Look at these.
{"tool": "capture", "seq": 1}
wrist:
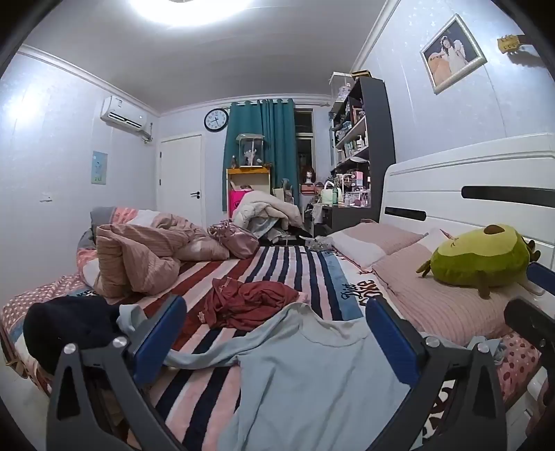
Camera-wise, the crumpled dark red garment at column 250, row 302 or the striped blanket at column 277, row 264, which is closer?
The crumpled dark red garment.
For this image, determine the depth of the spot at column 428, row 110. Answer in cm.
95 cm.
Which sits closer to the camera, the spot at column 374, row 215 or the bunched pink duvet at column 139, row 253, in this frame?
The bunched pink duvet at column 139, row 253.
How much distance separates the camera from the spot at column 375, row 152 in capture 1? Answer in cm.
154 cm.
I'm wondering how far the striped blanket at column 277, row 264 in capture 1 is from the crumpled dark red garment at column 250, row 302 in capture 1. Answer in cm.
56 cm.
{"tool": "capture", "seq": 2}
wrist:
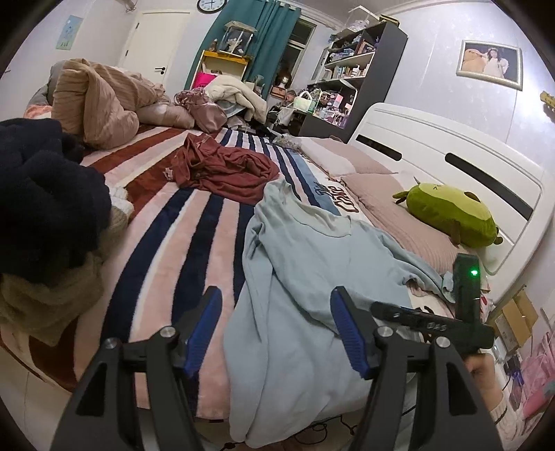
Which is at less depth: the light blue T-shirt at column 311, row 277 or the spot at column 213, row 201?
The light blue T-shirt at column 311, row 277.
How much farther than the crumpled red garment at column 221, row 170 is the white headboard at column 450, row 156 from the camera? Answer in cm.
25 cm.
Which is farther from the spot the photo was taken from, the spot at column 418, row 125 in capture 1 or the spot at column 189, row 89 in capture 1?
The spot at column 189, row 89 in capture 1.
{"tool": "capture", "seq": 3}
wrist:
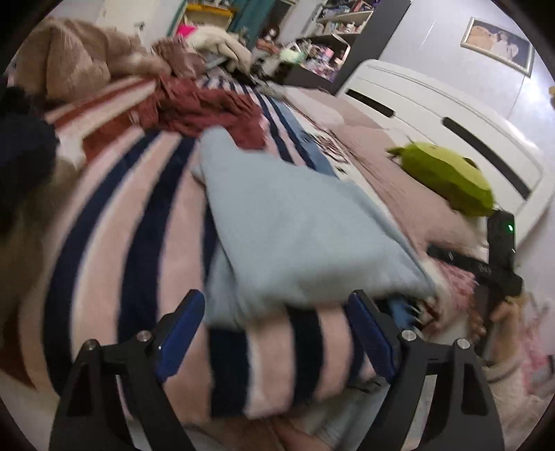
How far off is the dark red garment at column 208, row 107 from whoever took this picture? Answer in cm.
36 cm.
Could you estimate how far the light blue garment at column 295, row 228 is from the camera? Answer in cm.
20 cm.
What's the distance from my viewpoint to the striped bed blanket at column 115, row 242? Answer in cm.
15 cm.
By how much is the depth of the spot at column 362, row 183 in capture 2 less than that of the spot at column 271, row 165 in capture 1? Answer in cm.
216 cm.
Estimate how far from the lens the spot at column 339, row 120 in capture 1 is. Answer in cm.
240 cm.
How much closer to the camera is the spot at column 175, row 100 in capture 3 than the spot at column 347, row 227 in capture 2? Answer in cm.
23 cm.
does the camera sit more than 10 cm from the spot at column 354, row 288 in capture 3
Yes.
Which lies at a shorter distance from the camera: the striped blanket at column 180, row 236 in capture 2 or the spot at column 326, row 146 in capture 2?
The striped blanket at column 180, row 236 in capture 2.
